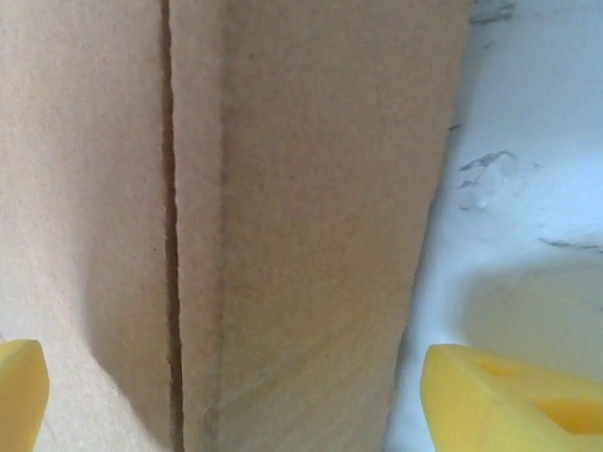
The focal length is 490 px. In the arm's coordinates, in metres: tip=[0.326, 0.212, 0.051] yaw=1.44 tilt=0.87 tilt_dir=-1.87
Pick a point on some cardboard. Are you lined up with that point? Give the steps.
Cardboard: at (195, 71)
Going straight down, the gripper lands at: (234, 365)
Error right in the image: about 0.019 m (as if seen from straight overhead; perspective puts the point's pixel left of the landing spot)
Error up in the image: about 0.057 m
Image right, in the arm's axes = (cos(yaw), sin(yaw)) = (cos(1.44), sin(1.44)) = (0.130, 0.991)
Image up, in the arm's axes = (-sin(yaw), cos(yaw)) = (-0.991, 0.130)
Move = error right * image right + error up * image up = 0.019 * (0.130, 0.991) + 0.057 * (-0.991, 0.130) = (-0.054, 0.026) m
Goal = tip + move = (0.326, 0.212) + (-0.054, 0.026) = (0.272, 0.238) m
Length of the move = sqrt((-0.054)^2 + 0.026^2) = 0.060 m
Lined up (within 0.02 m)? 0.060 >= 0.02, so no
